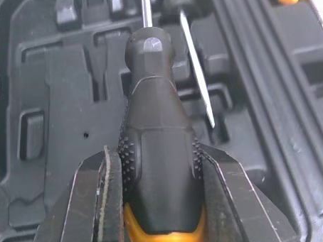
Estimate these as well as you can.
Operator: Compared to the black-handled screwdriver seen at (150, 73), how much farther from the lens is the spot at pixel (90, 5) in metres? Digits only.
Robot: 0.074
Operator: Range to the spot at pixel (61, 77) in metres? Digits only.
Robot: 0.151
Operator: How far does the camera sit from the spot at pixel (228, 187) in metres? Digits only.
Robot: 0.069
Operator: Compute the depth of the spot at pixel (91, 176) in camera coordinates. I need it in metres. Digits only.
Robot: 0.071
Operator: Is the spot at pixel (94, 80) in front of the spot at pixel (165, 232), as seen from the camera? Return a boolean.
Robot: false
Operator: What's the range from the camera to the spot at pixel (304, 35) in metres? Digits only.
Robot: 0.149
